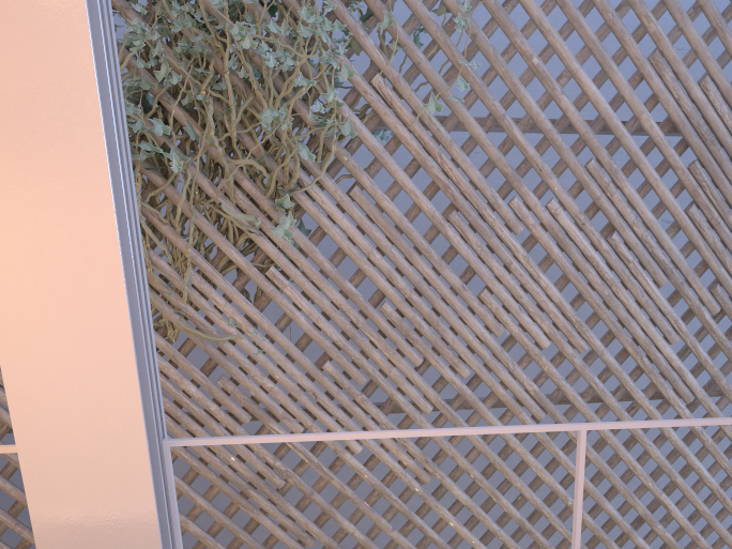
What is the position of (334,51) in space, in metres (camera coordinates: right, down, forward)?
(-0.07, -0.51, 2.65)

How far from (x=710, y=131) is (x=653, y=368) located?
2.23 feet

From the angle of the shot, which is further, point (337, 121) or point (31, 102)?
point (337, 121)

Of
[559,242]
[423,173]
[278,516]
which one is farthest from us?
[423,173]

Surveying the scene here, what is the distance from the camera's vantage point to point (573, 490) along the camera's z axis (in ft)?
13.7

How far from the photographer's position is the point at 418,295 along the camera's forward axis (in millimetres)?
2786

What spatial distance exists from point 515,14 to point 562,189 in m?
1.49

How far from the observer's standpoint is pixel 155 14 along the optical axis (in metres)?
2.63

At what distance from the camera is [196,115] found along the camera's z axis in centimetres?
278

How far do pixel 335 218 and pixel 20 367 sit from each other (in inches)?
67.4

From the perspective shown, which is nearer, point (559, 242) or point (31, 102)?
point (31, 102)

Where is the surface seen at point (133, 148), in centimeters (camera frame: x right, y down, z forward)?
(-59, -29, 264)

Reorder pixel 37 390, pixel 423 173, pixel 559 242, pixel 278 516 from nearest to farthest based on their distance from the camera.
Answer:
pixel 37 390, pixel 278 516, pixel 559 242, pixel 423 173

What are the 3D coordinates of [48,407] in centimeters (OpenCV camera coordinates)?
(-37, 15, 108)

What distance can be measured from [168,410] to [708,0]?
1907 mm

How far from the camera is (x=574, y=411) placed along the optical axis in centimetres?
294

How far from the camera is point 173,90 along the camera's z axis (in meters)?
2.71

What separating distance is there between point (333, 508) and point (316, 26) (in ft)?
4.11

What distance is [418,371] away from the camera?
284 cm

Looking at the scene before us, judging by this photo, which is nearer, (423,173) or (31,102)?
(31,102)

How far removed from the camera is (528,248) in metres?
2.91

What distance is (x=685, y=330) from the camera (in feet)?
9.68

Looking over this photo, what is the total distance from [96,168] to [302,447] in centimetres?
173
